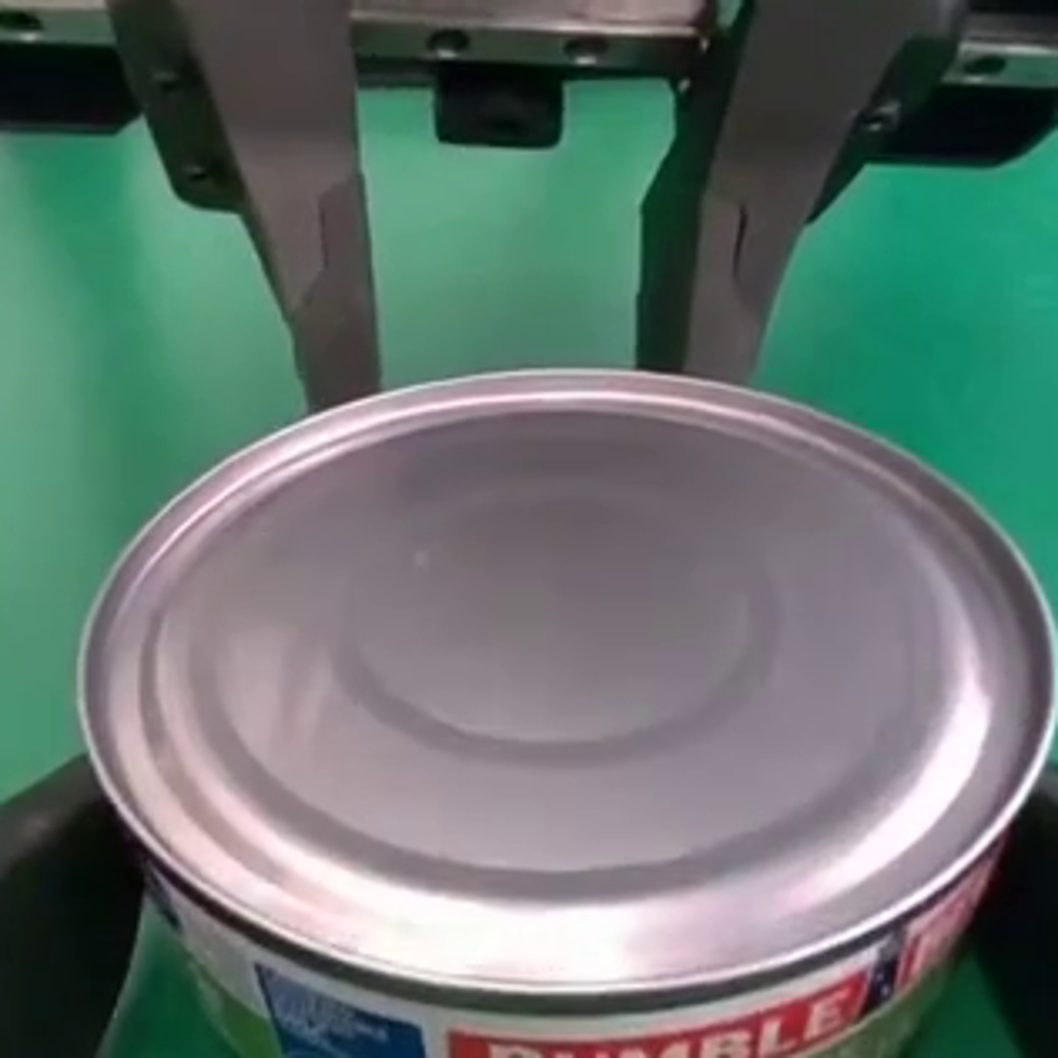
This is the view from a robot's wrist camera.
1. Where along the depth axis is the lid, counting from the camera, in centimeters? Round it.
9
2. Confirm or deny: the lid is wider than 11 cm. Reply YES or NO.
NO
